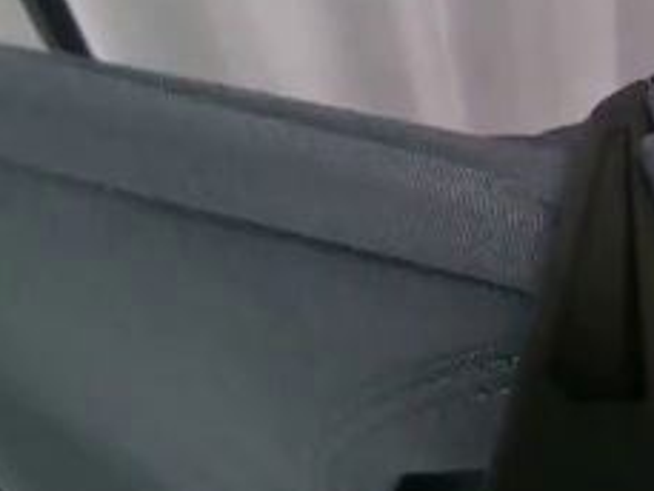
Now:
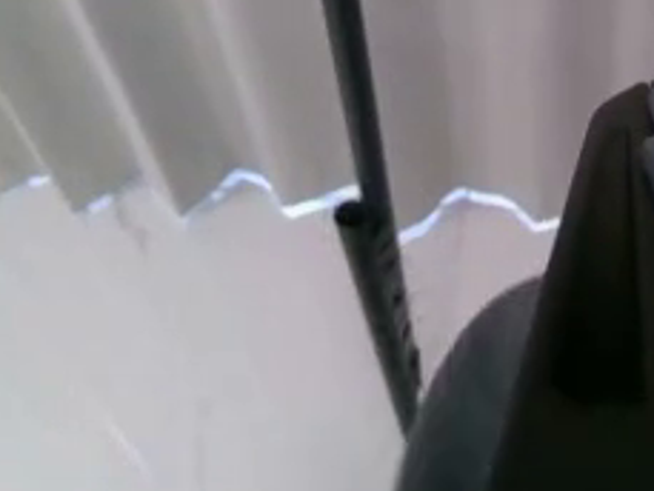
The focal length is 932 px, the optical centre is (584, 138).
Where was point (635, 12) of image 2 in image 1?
[413, 10]
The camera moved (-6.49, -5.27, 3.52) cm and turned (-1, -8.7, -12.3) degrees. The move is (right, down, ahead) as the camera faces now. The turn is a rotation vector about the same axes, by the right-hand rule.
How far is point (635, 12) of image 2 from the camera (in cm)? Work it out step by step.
Same point in image 1: (413, 10)
Lens distortion: small
Without the rotation = (413, 10) rotated by (1, 8.7, 12.3) degrees = (587, -23)
Parallax in x = 587 - 635 = -48 px
Pixels from centre = 587 - 584 = 3 px
Depth = (focal length * move right - pixels from centre * move ahead) / parallax = (932 * (-6.49) - 3 * 3.52) / (-48) = (-6048.68 - 10.56) / (-48) = -6059.24 / (-48) = 126.2 cm
